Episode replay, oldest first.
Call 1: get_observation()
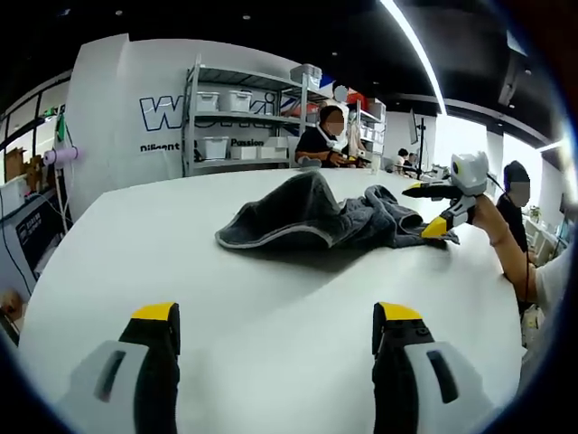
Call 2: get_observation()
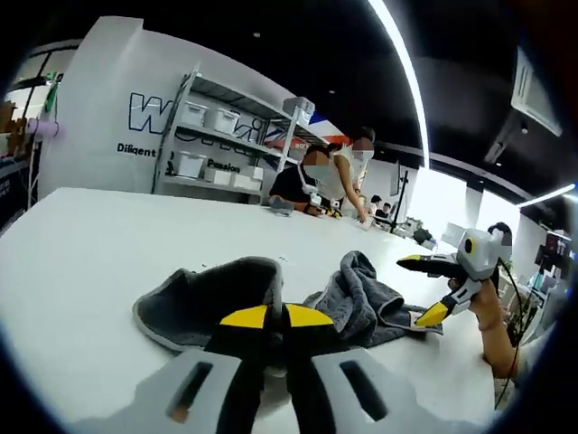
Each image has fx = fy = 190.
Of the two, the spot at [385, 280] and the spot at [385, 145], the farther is the spot at [385, 145].
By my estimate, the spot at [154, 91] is 165.5 centimetres from the camera.
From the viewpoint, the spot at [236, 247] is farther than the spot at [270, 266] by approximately 30.1 centimetres.
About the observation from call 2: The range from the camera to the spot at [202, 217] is 60.4 centimetres.
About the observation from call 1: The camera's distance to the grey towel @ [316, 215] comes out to 23.0 centimetres.
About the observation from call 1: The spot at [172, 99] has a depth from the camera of 194.4 centimetres.
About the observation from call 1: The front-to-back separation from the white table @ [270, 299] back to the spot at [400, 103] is 450.1 centimetres.
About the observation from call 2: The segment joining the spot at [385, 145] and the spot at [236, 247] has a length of 648.4 centimetres.
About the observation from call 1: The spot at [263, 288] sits 20.3 centimetres from the camera.
